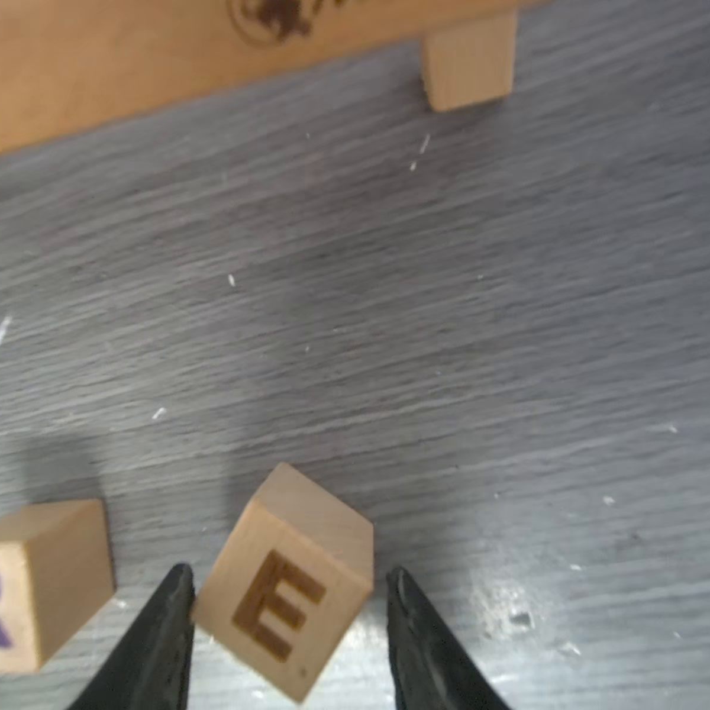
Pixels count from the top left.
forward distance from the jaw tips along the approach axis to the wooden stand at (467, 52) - 39 millimetres
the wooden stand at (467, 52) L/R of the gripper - right
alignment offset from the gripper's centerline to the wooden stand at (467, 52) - right 33 millimetres / up 104 millimetres
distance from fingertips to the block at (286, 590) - 17 millimetres
